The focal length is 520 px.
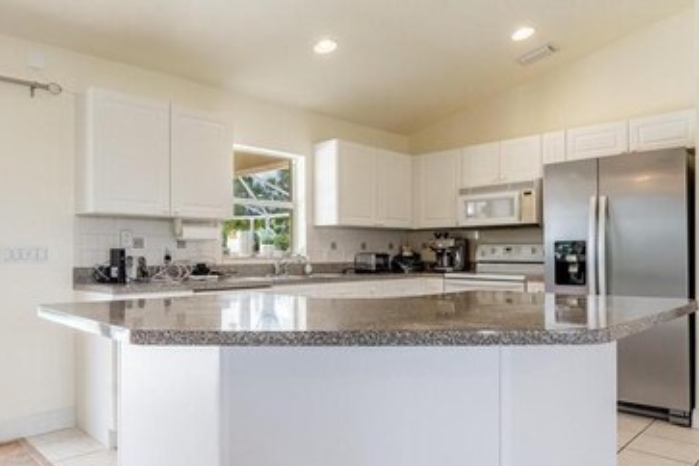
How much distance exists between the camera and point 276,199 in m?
4.80

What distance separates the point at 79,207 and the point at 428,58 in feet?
9.20

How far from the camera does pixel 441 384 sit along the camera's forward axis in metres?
1.46

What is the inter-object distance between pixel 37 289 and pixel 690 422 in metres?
4.14

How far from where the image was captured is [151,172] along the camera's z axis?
3.51 m

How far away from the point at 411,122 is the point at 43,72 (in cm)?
339

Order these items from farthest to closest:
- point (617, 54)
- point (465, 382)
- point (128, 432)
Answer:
point (617, 54)
point (128, 432)
point (465, 382)

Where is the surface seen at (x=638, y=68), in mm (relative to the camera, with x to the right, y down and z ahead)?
(2312, -1306, 4247)

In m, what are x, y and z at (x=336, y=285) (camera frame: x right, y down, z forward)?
(-0.10, 0.42, 4.02)

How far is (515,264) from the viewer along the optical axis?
16.1 feet

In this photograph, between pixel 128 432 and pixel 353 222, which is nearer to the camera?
pixel 128 432

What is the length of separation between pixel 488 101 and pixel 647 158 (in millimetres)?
2082

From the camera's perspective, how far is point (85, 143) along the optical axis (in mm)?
3322

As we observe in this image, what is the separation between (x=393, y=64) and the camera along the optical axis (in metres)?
4.27

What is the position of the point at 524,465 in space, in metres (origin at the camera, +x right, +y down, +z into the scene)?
(0.52, 0.69, 1.52)

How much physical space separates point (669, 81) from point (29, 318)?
15.7 ft

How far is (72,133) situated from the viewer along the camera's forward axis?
3.41 m

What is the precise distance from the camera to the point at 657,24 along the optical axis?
4148mm

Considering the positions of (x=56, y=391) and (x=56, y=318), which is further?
(x=56, y=391)

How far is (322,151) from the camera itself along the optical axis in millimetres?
4853

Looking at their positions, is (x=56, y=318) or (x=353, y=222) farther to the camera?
(x=353, y=222)

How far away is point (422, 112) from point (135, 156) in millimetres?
2943

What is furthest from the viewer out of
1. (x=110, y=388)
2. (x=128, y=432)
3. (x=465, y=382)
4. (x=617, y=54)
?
(x=617, y=54)
